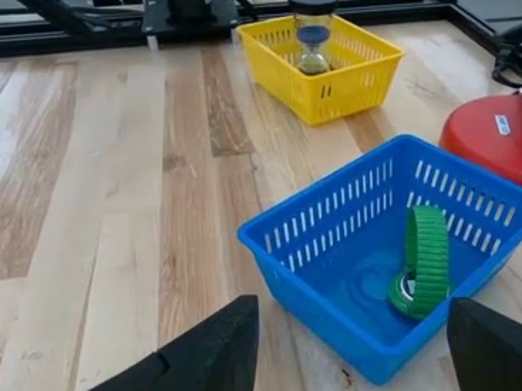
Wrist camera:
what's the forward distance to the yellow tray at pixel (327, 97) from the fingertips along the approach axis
34.7 centimetres
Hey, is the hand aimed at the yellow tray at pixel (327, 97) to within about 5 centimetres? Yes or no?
Yes
